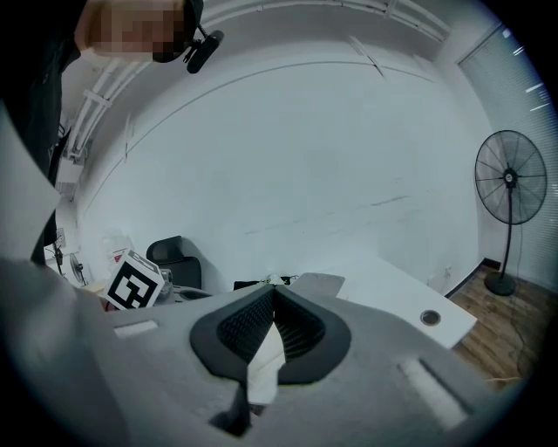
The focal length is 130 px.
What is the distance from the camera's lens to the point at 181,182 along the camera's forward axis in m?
0.76

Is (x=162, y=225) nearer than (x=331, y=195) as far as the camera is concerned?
No

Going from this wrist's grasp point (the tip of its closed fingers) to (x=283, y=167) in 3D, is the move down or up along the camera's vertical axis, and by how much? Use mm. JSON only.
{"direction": "up", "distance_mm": 342}

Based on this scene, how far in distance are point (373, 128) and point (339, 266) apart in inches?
33.40

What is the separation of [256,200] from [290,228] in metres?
0.24

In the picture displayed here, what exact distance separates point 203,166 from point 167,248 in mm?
597

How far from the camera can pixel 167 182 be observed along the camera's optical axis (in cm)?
77.5

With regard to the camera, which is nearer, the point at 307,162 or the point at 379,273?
the point at 379,273

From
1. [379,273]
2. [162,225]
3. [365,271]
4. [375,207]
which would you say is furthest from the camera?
[162,225]

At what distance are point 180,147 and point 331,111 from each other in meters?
1.03

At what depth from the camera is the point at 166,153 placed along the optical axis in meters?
0.76

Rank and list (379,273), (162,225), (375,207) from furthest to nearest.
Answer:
(162,225)
(375,207)
(379,273)

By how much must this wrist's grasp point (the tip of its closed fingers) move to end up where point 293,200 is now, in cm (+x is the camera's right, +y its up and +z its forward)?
(9.2, 16.2, 58.2)

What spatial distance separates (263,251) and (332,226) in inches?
15.99

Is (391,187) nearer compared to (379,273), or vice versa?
(379,273)

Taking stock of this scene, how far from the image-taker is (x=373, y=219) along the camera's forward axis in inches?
25.30

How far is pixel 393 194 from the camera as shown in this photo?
61.2 centimetres

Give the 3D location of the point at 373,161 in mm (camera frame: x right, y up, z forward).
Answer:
(546, 339, 611)

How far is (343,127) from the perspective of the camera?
2.012 feet

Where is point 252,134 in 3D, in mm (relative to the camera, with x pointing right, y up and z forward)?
(-145, 505, 678)

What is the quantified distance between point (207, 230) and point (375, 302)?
918mm

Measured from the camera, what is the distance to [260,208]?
71.4 centimetres

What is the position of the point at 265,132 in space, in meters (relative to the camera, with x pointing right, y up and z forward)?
(-0.068, 0.507, 0.669)

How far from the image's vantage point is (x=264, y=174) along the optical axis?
0.69 m

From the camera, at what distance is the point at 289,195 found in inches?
27.12

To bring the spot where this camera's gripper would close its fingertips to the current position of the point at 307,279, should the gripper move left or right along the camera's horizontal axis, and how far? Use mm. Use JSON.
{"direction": "right", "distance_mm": 133}

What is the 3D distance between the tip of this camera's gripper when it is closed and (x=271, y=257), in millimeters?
645
